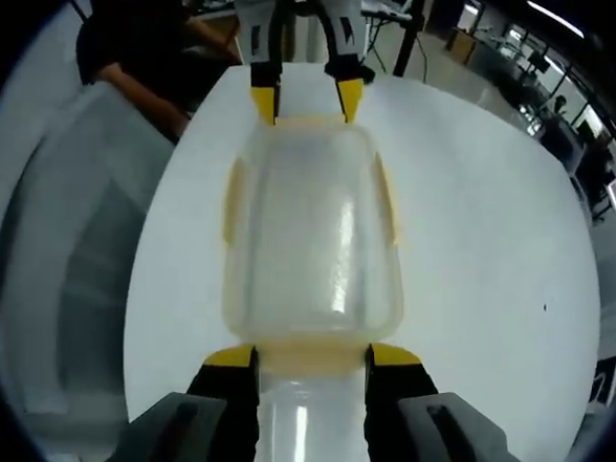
* **the spot at pixel (474, 217) camera range:** 23.5 centimetres
* **sensor-to-spot at pixel (279, 403) distance:** 15.0 centimetres
* **the spot at pixel (446, 106) observed depth:** 34.9 centimetres
* **lens-to-spot at pixel (127, 314) distance:** 17.0 centimetres
* **extra camera distance the spot at pixel (178, 179) compared to the spot at pixel (469, 330):** 6.1 centimetres
* **true distance the spot at pixel (127, 314) to the spot at pixel (469, 330):** 37.6 centimetres
